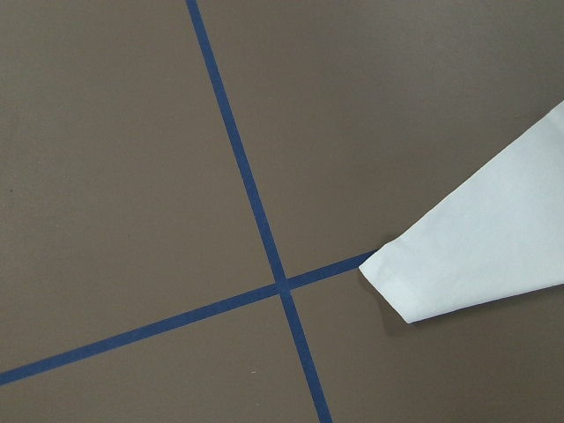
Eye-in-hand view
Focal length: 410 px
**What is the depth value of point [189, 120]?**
The depth is 0.383 metres.

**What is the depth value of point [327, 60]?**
The depth is 0.393 metres.

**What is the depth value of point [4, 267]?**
The depth is 0.359 metres.

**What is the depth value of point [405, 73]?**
The depth is 0.390 metres.

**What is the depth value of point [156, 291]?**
The depth is 0.355 metres.

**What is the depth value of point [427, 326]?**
The depth is 0.348 metres.

